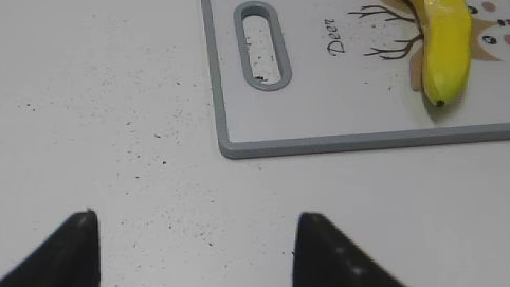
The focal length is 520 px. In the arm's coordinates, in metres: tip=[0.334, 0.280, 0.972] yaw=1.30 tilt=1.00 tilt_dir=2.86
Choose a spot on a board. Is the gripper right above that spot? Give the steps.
Board: at (311, 108)
Spot straight below the gripper: below the picture
Error right in the picture ≈ 0.097 m
Error up in the picture ≈ 0.205 m
Picture right, in the arm's axes = (cos(yaw), sin(yaw)) = (cos(1.30), sin(1.30)) = (0.267, 0.964)
Picture up, in the arm's axes = (-sin(yaw), cos(yaw)) = (-0.964, 0.267)
Move = error right × picture right + error up × picture up = 0.097 × (0.267, 0.964) + 0.205 × (-0.964, 0.267) = (-0.172, 0.148) m
New position = tip + move = (0.334, 0.280) + (-0.172, 0.148) = (0.162, 0.428) m
Length of the move = √((-0.172)² + 0.148²) = 0.227 m
Lined up (within 0.02 m)? 0.227 ≥ 0.02, so no
